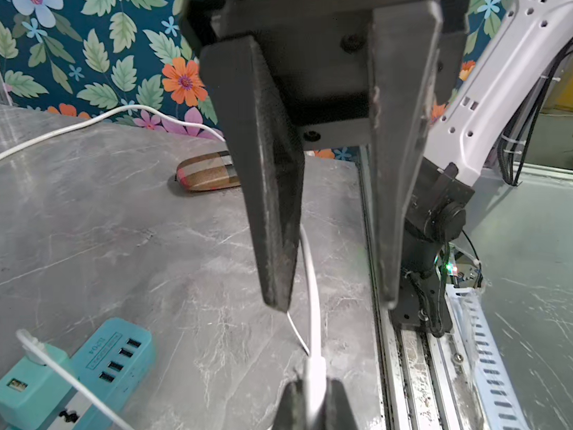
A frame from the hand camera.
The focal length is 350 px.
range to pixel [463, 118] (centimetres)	33.9
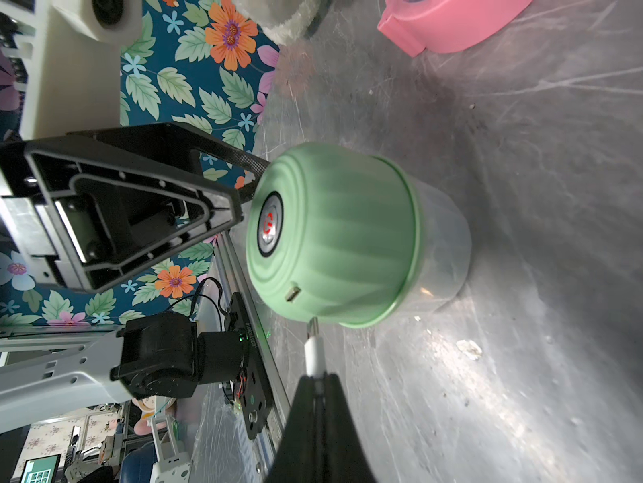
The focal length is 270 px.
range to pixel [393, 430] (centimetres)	18.9
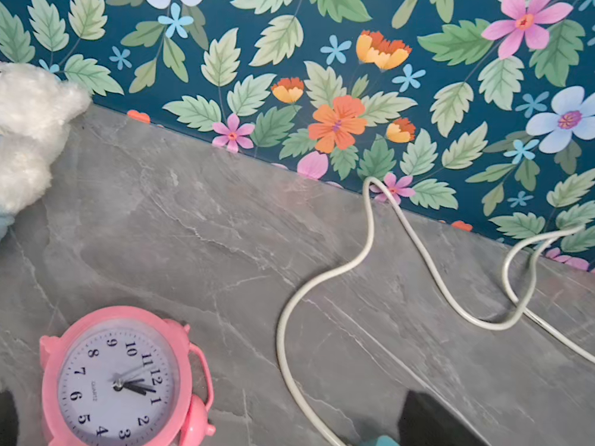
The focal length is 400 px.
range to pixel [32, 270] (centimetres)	31.5
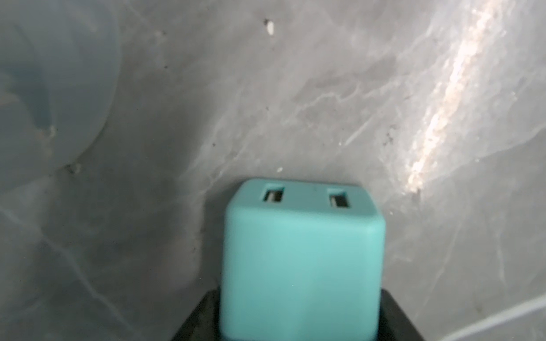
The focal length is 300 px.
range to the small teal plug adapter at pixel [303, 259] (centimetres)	7.2
